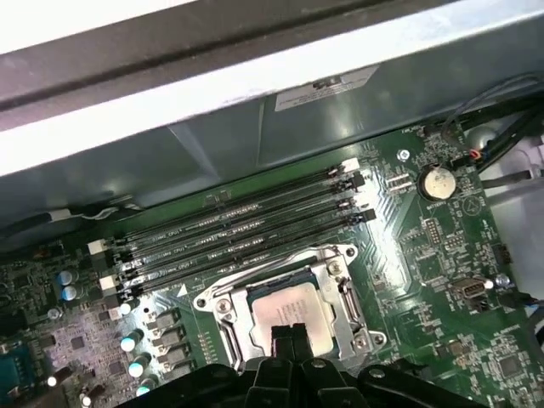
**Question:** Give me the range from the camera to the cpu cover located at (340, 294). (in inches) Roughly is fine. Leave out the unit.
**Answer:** 8

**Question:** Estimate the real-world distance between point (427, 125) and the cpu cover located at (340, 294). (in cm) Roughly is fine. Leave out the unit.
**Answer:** 12

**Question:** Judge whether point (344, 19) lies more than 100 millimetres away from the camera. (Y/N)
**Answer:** N

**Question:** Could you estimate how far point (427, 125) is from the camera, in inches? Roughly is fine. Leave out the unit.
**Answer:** 8

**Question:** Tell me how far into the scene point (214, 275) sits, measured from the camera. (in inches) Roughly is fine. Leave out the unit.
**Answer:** 8

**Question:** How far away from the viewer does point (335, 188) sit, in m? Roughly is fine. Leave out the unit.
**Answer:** 0.20

